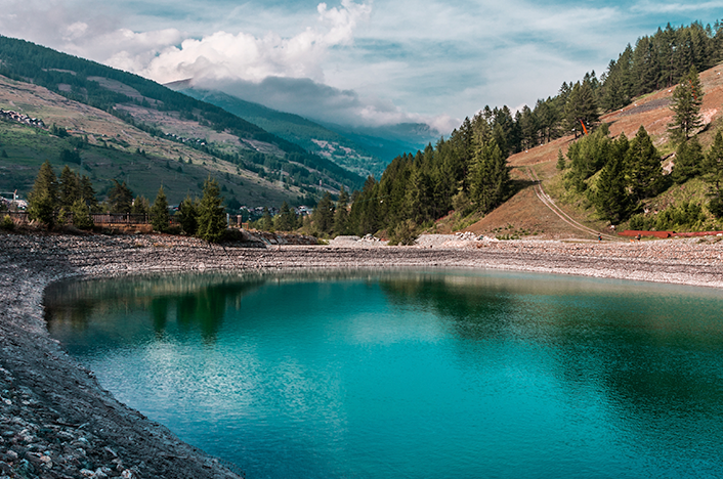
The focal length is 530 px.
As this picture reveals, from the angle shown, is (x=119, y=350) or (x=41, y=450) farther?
(x=119, y=350)

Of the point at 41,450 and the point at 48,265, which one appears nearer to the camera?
the point at 41,450

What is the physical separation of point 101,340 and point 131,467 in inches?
862

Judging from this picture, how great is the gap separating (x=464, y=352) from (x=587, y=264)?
49.2m

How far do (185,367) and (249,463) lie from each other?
1206 centimetres

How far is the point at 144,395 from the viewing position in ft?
73.5

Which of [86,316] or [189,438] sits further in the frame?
[86,316]

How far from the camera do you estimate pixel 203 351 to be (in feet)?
102

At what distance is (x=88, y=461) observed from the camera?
1215 centimetres

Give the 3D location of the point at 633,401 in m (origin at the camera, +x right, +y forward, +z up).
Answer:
(11.98, 22.45, -7.16)

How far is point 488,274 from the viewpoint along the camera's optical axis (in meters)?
78.5

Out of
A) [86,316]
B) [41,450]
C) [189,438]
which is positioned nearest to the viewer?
[41,450]

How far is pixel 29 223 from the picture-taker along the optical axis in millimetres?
72701

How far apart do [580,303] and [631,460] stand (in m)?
34.3

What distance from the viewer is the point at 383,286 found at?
67.2m

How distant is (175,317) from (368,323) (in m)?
15.1

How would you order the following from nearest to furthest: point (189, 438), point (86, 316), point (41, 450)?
point (41, 450) < point (189, 438) < point (86, 316)

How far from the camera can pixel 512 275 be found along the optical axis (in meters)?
75.9

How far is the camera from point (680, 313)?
42283mm

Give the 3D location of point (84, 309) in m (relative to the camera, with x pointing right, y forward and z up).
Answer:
(-21.55, 41.73, -5.55)

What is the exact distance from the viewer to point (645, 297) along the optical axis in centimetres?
5130

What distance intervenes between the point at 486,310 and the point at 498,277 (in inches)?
1104

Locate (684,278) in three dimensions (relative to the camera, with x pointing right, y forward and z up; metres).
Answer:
(37.76, 59.90, -4.66)
